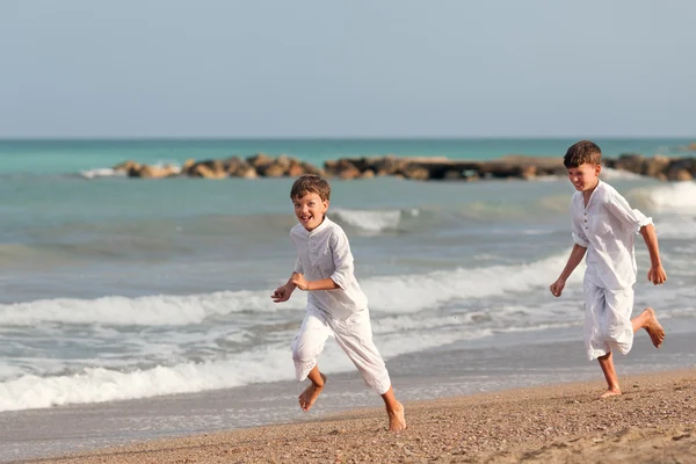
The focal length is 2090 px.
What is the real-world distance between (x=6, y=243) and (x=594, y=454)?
1258 inches

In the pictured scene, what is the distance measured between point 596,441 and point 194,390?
7.37 metres

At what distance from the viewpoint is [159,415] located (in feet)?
46.1

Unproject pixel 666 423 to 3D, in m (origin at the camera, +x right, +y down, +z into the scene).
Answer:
(1.52, 0.92, 9.95)

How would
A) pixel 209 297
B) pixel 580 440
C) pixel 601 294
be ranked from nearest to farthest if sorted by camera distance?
1. pixel 580 440
2. pixel 601 294
3. pixel 209 297

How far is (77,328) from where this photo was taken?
68.6 ft

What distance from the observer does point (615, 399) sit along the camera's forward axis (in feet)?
41.2

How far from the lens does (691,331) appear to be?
67.5 ft

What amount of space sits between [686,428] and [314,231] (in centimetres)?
281

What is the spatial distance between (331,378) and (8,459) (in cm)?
550

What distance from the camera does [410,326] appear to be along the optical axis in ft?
70.9

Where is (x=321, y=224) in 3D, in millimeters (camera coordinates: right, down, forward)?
(-140, -40, 11203)

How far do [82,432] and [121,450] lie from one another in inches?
61.8

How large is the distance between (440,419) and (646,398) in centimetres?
128

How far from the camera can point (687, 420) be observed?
1022 centimetres

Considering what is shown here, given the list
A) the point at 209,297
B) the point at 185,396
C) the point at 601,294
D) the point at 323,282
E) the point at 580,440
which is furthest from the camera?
the point at 209,297

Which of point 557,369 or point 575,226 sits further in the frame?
point 557,369

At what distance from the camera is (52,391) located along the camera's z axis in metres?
15.3

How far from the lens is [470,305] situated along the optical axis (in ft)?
80.8

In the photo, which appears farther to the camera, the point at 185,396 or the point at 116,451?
the point at 185,396

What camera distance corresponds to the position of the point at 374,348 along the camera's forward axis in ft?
38.0

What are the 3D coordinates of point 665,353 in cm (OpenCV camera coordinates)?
(277, 106, 1820)

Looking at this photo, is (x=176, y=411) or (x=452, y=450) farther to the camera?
(x=176, y=411)
